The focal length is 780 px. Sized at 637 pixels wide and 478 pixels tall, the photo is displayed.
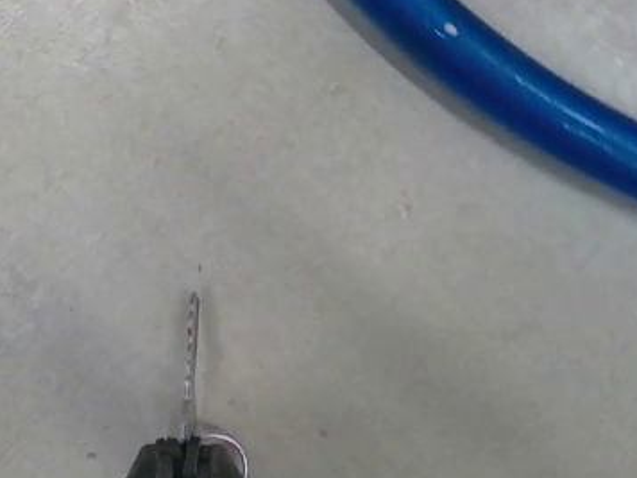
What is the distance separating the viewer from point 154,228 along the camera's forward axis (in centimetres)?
15.5

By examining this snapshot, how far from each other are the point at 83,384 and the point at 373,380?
0.060 meters

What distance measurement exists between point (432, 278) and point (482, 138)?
0.091 feet

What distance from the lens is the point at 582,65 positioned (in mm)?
153

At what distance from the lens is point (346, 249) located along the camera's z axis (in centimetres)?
15.6

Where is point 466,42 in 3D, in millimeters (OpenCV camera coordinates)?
(25, -34, 143)

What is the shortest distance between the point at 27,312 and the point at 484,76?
0.329 feet

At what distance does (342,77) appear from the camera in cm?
15.3

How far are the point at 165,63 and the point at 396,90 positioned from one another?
0.147 feet

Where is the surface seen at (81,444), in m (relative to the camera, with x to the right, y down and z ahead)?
(-0.051, 0.044, 0.159)

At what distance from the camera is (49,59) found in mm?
153

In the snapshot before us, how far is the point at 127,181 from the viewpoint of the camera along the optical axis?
0.155m

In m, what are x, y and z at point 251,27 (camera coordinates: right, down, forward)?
(-0.013, -0.040, 0.153)

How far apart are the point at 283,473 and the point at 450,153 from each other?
0.237 ft

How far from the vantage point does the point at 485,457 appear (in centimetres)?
15.9

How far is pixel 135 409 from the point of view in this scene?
0.518 feet

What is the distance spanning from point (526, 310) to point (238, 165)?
6.2 centimetres

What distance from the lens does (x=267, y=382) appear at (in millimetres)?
158
